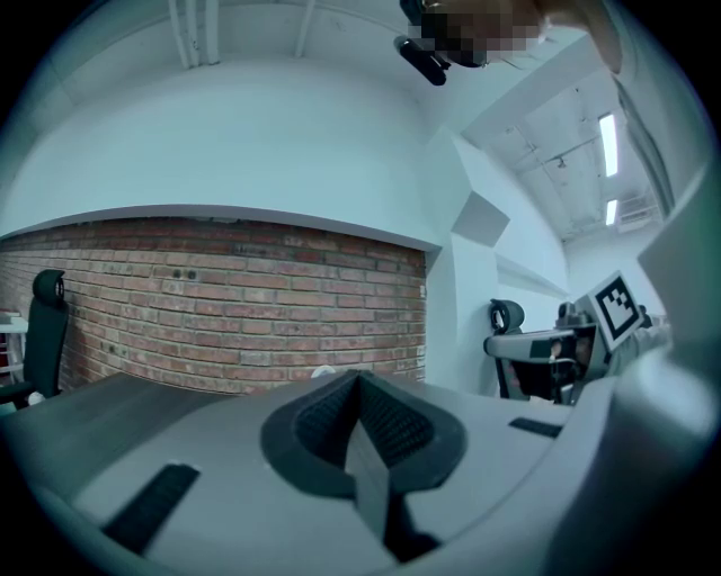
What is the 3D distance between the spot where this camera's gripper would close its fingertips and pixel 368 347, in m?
0.642

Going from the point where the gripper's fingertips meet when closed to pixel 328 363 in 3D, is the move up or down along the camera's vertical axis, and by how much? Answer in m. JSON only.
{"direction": "down", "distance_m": 0.253}

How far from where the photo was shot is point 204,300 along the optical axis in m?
0.500

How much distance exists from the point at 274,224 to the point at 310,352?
0.539 m

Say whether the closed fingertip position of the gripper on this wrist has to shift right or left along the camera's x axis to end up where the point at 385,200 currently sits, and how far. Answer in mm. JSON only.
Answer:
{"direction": "right", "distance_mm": 99}

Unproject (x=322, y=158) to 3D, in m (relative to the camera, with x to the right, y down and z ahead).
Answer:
(-0.160, -0.544, 0.600)

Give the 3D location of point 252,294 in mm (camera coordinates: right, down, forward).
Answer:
(-405, 23, 574)

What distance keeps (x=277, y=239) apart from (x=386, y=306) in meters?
0.556

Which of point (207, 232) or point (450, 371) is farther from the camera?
point (450, 371)

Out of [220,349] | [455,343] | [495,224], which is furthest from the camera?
[495,224]

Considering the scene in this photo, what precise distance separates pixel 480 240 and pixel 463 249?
0.192m

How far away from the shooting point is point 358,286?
0.737 metres

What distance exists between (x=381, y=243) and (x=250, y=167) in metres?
0.646

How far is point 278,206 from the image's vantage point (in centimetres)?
51.5

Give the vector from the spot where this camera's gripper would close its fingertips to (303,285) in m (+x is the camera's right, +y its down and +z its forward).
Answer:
(-0.235, -0.064, 0.541)

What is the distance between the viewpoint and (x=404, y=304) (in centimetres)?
81.4

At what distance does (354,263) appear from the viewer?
0.743m

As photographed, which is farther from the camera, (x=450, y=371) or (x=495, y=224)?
(x=495, y=224)

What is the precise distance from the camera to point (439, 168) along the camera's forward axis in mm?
770

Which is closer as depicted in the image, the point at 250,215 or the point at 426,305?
the point at 250,215

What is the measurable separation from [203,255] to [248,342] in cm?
38.1

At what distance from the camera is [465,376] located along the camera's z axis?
0.659 m

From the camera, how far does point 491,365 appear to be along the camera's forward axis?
0.738m

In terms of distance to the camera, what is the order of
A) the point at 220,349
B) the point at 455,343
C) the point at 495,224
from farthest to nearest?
the point at 495,224 > the point at 455,343 > the point at 220,349

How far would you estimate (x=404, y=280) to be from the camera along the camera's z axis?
83.3 centimetres

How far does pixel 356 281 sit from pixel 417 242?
0.334 metres

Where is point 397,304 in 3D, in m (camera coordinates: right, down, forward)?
(0.172, 0.078, 0.798)
